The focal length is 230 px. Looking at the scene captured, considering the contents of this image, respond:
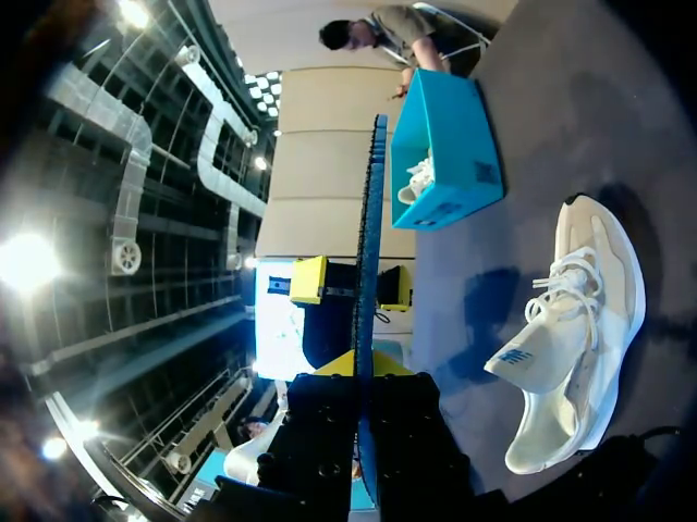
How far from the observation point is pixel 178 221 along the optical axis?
3735 mm

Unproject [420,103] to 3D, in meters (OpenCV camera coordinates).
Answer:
(0.143, -0.414, 0.460)

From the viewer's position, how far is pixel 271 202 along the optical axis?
213.1cm

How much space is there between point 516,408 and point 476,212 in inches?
15.62

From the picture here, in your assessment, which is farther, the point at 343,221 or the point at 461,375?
the point at 343,221

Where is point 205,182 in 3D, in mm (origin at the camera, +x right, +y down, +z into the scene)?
(-3723, -1999, 4153)

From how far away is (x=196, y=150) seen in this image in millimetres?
3646

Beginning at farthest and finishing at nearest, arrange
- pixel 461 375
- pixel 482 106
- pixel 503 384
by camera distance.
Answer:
1. pixel 461 375
2. pixel 482 106
3. pixel 503 384

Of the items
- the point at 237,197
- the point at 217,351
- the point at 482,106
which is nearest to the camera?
the point at 482,106

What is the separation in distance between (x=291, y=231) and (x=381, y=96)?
1775 mm

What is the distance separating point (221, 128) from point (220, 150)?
58.5cm

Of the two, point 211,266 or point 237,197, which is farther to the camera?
point 237,197

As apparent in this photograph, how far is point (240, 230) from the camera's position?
600.7 cm

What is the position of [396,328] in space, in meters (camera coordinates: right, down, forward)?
(0.312, 0.589, 2.120)

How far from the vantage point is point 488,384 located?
1.185 ft

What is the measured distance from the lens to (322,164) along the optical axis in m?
2.166

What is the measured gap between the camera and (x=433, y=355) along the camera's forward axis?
0.679 meters

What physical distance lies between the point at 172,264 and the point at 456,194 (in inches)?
217.10

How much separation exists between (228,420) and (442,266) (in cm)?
745.1

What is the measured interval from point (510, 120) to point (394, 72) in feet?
8.315

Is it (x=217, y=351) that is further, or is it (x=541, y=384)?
(x=217, y=351)

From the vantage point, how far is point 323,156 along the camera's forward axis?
7.098 feet

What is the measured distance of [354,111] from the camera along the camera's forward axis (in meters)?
2.066
